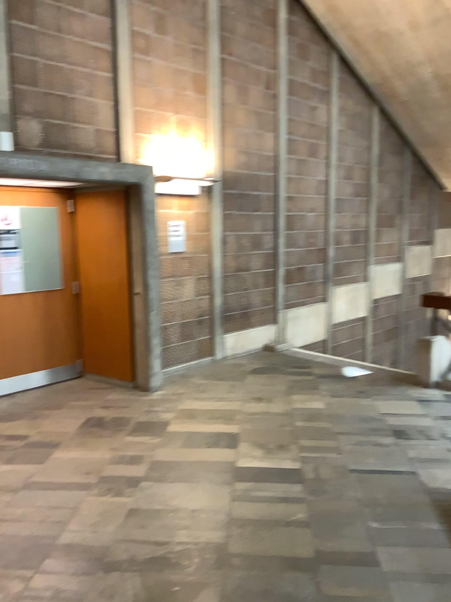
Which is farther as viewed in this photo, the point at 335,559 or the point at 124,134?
the point at 124,134

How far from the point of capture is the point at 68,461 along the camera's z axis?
3.54 meters

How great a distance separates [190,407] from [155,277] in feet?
4.32

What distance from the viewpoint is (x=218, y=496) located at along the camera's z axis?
120 inches

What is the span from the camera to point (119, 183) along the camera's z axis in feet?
15.3

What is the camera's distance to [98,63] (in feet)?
15.3

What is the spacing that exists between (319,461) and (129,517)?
1368 millimetres

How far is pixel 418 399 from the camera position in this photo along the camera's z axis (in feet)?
15.2

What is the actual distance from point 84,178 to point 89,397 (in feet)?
6.83

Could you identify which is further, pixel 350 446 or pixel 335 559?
pixel 350 446

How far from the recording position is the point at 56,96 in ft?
14.4

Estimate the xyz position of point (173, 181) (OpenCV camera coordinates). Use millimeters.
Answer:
(-508, -1134, 4996)

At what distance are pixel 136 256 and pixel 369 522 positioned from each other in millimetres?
3191

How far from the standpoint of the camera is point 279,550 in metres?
2.53

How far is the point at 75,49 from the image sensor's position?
4484mm

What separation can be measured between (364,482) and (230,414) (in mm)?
1455

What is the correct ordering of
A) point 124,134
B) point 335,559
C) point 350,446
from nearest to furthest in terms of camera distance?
1. point 335,559
2. point 350,446
3. point 124,134

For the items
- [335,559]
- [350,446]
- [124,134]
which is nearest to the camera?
[335,559]

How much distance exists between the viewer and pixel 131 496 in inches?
120

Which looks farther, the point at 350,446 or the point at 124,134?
the point at 124,134

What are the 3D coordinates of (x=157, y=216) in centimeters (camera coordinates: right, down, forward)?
(-67, -77, 495)

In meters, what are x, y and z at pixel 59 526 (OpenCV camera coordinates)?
(-0.92, 1.28, 2.76)

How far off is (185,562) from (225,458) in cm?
110
